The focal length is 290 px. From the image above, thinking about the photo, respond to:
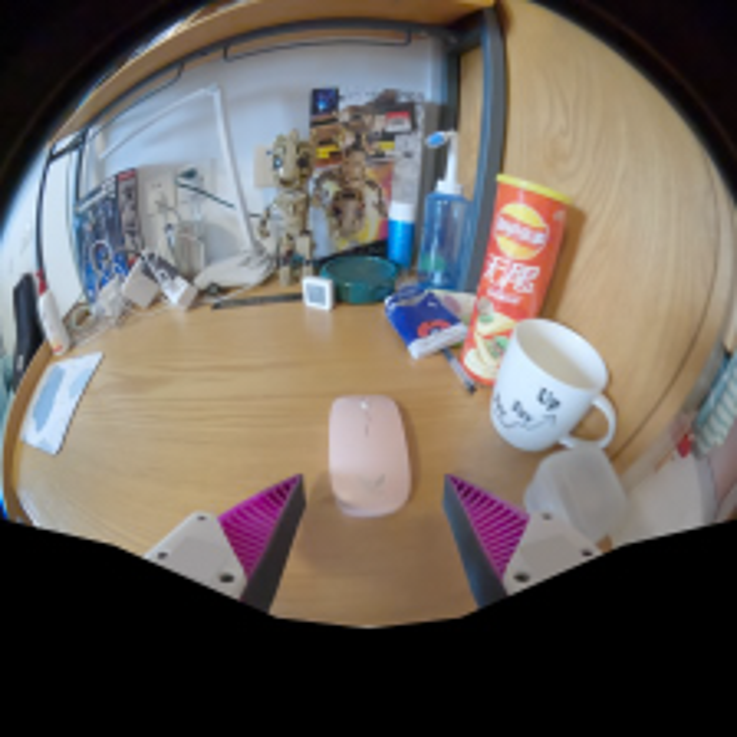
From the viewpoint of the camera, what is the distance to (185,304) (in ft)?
1.285

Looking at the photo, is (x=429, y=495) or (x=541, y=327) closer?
(x=429, y=495)

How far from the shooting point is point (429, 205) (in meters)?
0.366

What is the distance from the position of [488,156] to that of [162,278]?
53.2cm

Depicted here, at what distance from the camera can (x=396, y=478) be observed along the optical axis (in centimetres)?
19.7

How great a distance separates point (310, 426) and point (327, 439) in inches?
0.83

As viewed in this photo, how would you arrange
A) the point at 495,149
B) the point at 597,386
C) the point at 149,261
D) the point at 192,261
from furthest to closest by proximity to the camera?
the point at 192,261, the point at 149,261, the point at 495,149, the point at 597,386

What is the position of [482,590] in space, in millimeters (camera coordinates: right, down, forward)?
(38, 75, 68)

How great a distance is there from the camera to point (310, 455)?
228mm

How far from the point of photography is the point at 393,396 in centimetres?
28.3

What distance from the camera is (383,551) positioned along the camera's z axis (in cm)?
17.0

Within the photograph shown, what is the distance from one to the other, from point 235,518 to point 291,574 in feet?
0.316

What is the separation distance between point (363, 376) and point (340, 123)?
1.359 ft

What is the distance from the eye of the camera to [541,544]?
71mm

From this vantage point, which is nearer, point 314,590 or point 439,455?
point 314,590

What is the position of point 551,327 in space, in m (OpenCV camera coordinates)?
(0.174, -0.039, 0.234)

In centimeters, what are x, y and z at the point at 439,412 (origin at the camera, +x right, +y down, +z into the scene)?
(6.7, 4.3, 26.9)

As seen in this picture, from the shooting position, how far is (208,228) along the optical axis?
0.477 meters

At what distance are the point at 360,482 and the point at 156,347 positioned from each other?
1.157 ft

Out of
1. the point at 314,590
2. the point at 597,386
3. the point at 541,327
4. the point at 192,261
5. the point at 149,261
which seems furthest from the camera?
the point at 192,261

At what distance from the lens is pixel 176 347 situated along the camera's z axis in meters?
0.334

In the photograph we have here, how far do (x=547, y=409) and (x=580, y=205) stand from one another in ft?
0.661

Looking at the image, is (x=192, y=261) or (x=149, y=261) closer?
(x=149, y=261)
